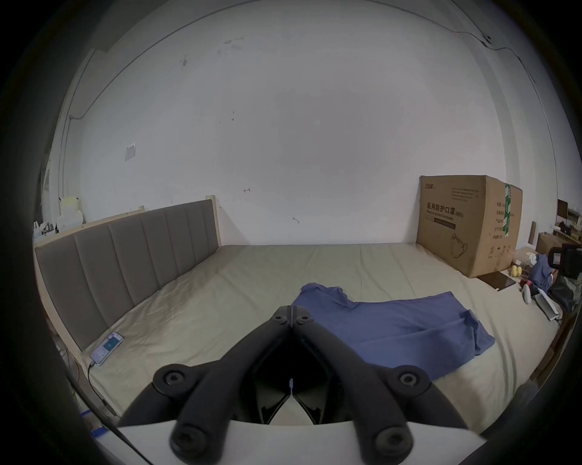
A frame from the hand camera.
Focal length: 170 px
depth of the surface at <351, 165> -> Close to 102.5 cm.
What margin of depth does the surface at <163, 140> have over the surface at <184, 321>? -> Close to 64.8 cm.
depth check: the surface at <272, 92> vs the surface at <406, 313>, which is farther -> The surface at <272, 92> is farther.
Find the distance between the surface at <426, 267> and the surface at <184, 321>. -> My estimate is 107.2 cm.
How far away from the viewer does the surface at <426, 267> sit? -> It's roughly 69.5 cm from the lens.
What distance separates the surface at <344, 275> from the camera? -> Looks like 71.8 cm.
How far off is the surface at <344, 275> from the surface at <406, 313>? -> Somewhere around 32.3 cm.
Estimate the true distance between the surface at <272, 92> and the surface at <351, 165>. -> That's roughly 76.4 cm.
